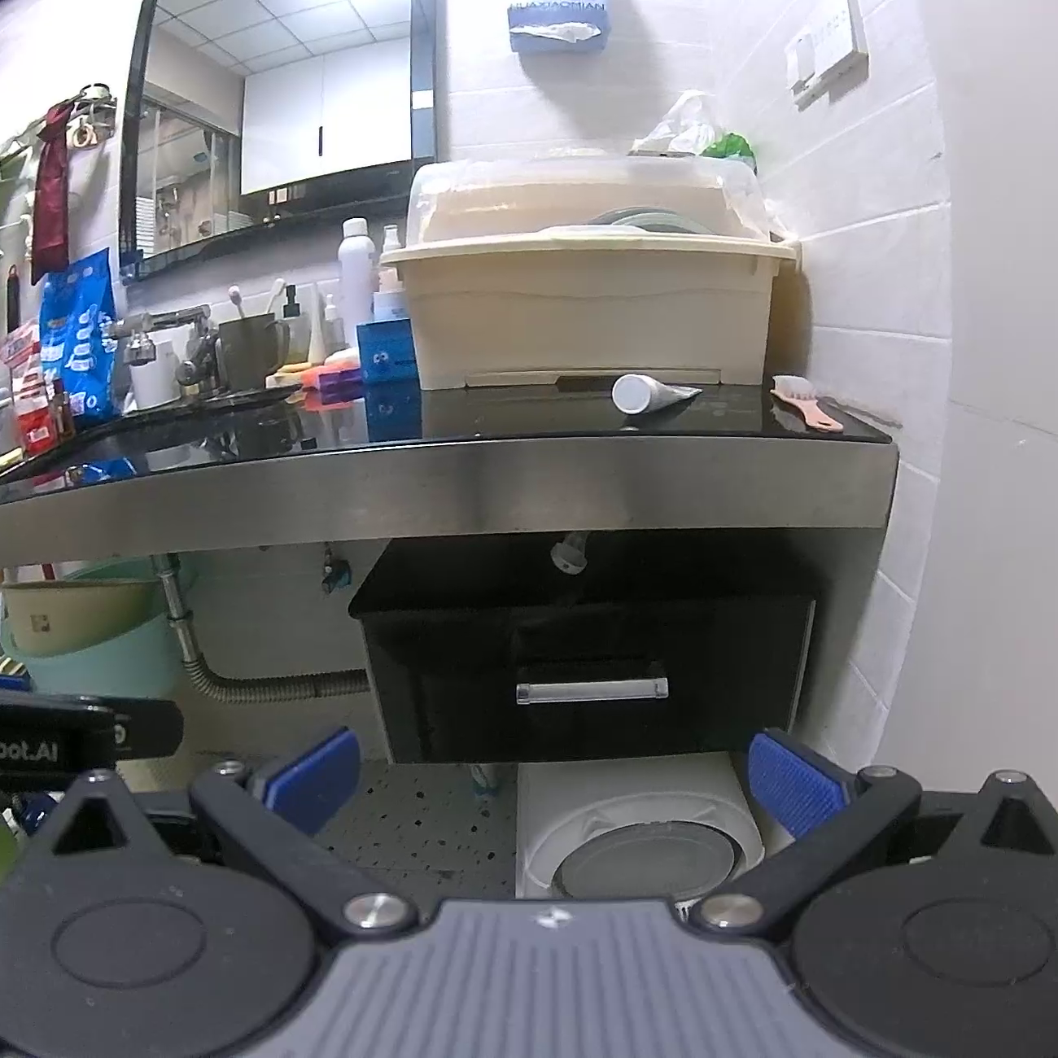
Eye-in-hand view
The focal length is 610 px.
**Toward the tap: must the white tube shift left or right in the frame?**
left

**The dark mug remains still. In the picture, must the black drawer near (583, 651) travel down or up to get to it?**
up

**in this photo, which way does the dark mug have to slide to end up at the cream lidded bin near (583, 308): right or left?**
right

**Where is the black drawer near (583, 651) relative to the tap in the image, left or right?**
right

**what's the camera-frame offset from the black drawer near (583, 651) to the pink brush near (804, 400) (left/right, up/down, forward/back)? Answer in inches. Round it.**
8 inches to the right, 9 inches up and 3 inches back

**If you use the white tube as a reference, is the blue box near (386, 350) on the left or the right in the photo?**
left

